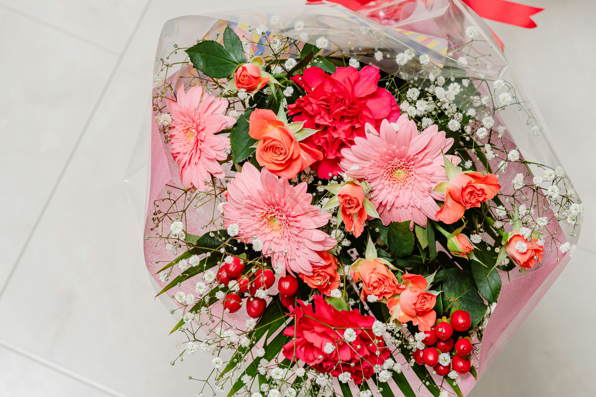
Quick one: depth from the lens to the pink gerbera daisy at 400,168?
about 371 mm
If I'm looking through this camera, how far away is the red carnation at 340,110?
about 366 mm
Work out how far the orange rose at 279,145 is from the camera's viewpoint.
about 351 mm
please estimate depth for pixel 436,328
about 394 mm
